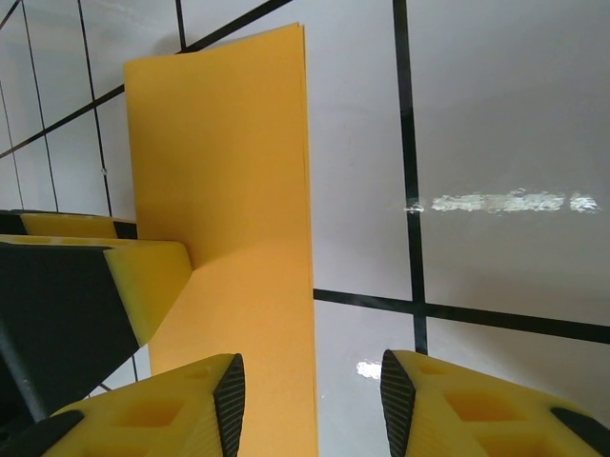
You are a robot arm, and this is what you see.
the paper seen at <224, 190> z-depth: 15 cm
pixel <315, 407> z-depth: 14 cm
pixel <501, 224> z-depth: 9 cm
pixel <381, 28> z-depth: 10 cm
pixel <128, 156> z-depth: 21 cm
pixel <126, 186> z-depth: 21 cm
